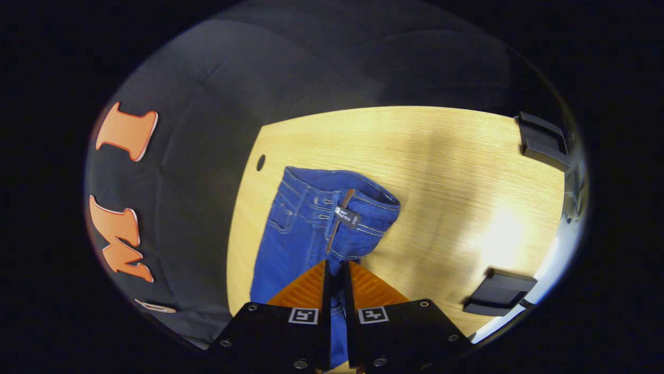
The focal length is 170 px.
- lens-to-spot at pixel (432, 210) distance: 16.1 centimetres
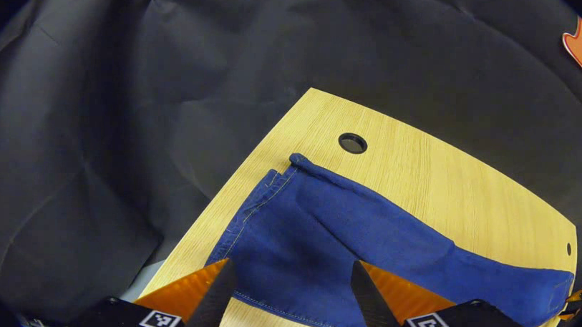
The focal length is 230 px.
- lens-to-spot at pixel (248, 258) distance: 20.4 centimetres
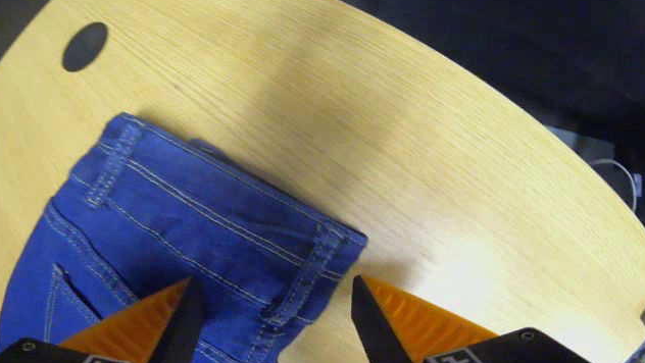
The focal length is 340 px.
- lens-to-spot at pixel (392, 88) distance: 20.5 centimetres
